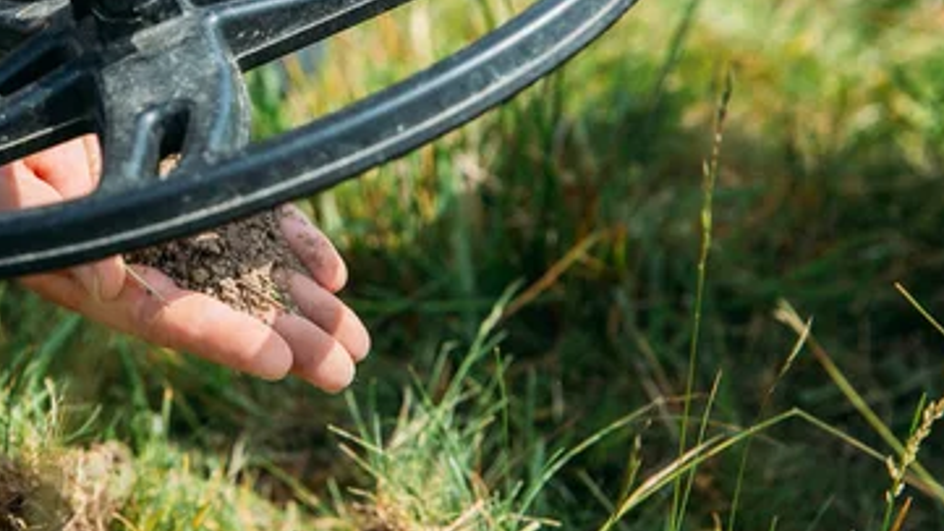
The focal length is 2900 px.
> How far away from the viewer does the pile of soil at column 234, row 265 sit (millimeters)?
Approximately 1005 mm.
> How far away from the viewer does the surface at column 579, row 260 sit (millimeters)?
Approximately 1260 mm.
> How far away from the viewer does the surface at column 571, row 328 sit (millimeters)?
Approximately 1267 mm.
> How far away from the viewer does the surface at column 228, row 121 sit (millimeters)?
Approximately 904 mm.
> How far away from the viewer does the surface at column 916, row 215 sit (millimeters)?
Approximately 1339 mm.
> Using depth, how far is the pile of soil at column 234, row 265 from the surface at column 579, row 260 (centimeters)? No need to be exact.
~30 cm
